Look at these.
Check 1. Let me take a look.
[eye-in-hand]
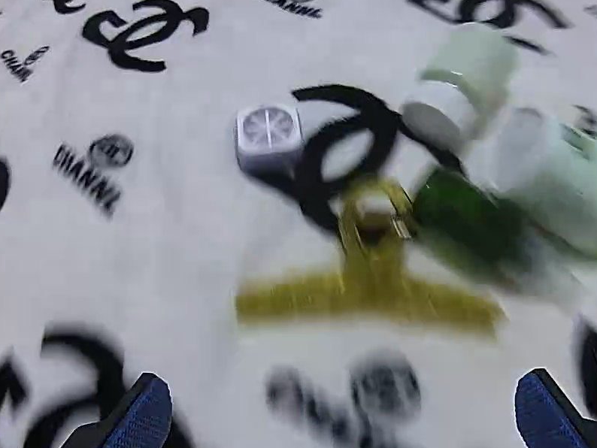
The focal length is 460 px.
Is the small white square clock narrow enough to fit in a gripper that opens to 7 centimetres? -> yes
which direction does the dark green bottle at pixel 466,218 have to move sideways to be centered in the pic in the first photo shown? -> left
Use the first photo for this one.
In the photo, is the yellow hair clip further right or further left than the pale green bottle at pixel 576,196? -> left
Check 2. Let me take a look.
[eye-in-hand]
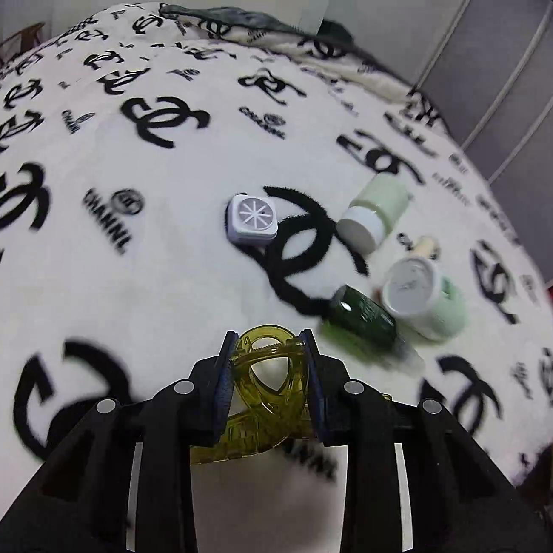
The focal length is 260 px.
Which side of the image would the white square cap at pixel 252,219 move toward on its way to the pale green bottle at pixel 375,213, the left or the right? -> right
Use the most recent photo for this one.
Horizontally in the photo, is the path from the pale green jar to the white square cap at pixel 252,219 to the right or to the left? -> left
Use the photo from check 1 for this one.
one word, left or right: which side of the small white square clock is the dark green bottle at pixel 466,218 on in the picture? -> right
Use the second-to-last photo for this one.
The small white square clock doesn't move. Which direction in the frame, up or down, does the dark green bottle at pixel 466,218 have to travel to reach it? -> up
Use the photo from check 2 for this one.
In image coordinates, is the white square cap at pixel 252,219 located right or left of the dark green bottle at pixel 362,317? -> left
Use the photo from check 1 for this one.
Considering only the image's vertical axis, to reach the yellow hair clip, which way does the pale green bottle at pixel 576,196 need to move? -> down
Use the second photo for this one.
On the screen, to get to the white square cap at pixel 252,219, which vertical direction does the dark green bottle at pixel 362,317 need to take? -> up
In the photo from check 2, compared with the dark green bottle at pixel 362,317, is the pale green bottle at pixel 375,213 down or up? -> up
